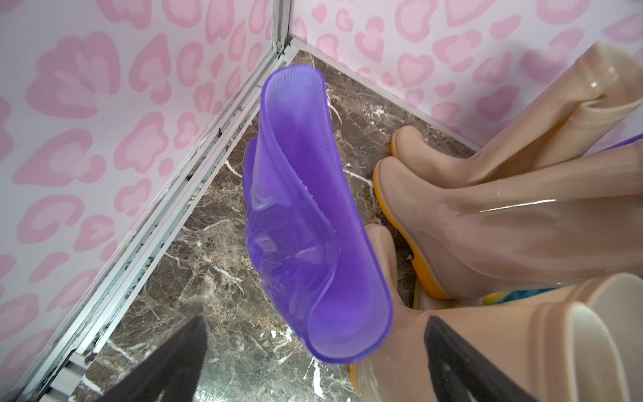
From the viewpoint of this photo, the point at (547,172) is 25.0 centimetres away.
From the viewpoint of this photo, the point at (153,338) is 30.4 centimetres away.
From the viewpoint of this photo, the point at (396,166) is 39.5 centimetres away.
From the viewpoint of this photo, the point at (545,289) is 25.7 centimetres away.
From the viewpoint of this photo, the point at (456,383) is 7.8 centimetres away.
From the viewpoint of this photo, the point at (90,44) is 20.5 centimetres away.
